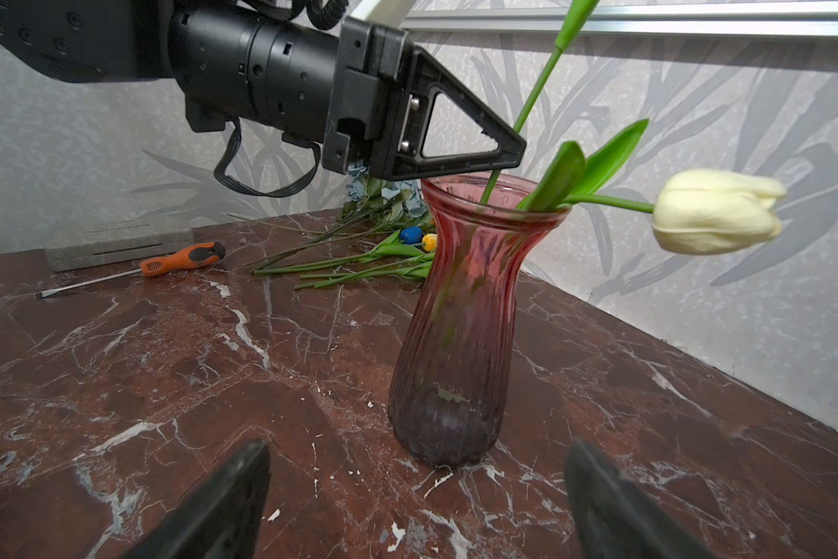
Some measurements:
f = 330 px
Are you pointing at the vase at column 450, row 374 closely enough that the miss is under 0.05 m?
No
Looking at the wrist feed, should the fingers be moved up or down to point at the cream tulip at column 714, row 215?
Up
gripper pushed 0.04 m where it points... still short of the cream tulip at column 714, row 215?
Yes
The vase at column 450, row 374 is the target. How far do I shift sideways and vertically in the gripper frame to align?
Right by 0.03 m, down by 0.09 m
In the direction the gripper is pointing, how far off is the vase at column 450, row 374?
0.12 m
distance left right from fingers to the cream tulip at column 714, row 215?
Right by 0.12 m
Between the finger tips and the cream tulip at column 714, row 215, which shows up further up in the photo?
The cream tulip at column 714, row 215
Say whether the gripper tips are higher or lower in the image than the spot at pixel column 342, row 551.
Higher
